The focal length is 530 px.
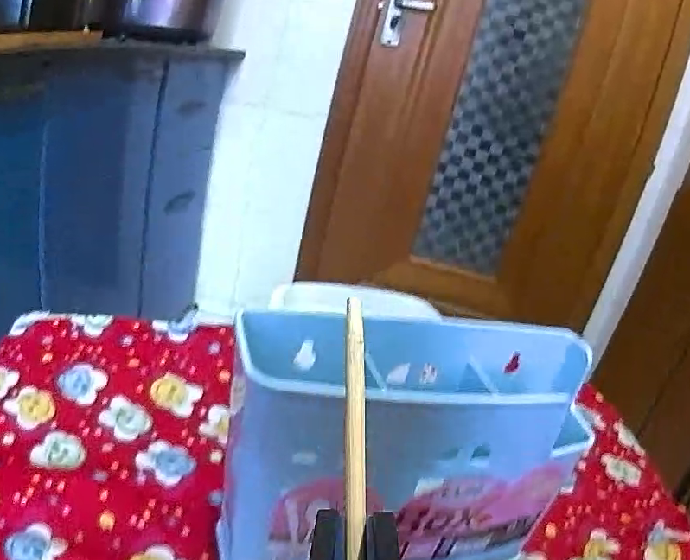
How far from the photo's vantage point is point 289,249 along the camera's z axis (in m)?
1.527

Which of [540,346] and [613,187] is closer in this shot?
[540,346]

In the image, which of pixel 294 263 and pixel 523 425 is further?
pixel 294 263

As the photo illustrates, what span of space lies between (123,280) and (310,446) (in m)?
0.965

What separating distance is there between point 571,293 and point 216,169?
1.062 m

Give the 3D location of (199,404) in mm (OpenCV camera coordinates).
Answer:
(-107, 88, 372)

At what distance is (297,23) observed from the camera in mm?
1284

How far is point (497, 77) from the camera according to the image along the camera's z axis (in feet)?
4.156

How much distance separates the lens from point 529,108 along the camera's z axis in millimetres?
1288

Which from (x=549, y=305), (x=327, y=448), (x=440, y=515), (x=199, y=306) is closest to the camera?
(x=327, y=448)

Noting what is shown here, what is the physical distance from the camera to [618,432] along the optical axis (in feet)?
1.470

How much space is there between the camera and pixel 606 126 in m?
1.272

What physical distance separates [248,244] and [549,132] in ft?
2.905

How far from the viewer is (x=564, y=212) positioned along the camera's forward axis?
1373 millimetres

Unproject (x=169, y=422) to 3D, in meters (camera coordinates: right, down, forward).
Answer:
(-0.123, 0.095, 0.348)

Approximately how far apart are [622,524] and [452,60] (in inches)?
46.59

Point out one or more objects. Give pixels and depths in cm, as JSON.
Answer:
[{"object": "red flowered tablecloth", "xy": [43, 488], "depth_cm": 26.9}, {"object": "light blue utensil holder", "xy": [406, 436], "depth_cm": 20.7}, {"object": "wooden door", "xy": [501, 56], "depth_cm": 124.6}, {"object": "wooden chopstick", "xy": [354, 402], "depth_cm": 13.7}]

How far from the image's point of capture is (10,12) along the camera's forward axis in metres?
0.686
